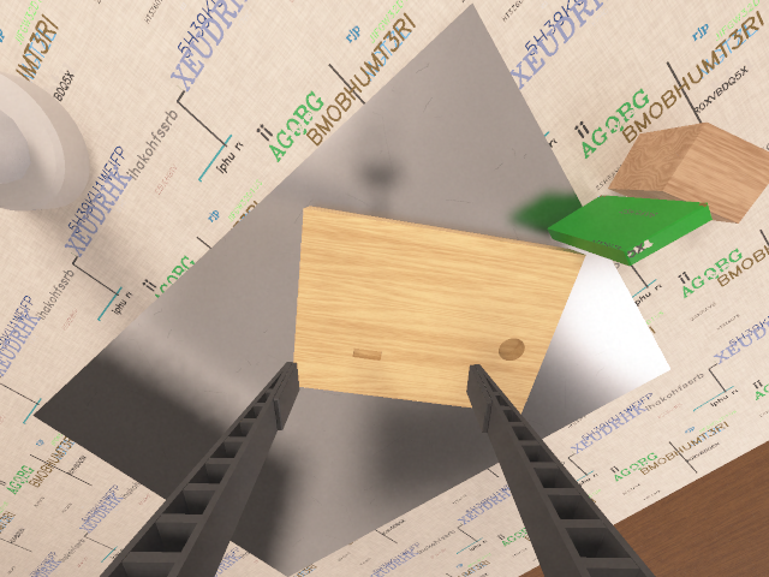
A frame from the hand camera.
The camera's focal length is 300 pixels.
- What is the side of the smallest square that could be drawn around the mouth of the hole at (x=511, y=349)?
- 0.9 inches
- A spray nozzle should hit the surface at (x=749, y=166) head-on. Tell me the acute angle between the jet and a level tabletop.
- 90°
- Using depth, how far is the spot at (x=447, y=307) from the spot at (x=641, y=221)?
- 5.2 inches
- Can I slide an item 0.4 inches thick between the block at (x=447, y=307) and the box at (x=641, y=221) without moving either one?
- nope
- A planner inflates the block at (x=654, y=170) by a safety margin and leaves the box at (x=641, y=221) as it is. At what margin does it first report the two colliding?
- 0.3 inches
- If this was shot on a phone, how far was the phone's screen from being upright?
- 70°
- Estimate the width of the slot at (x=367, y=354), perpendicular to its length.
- 0.4 inches
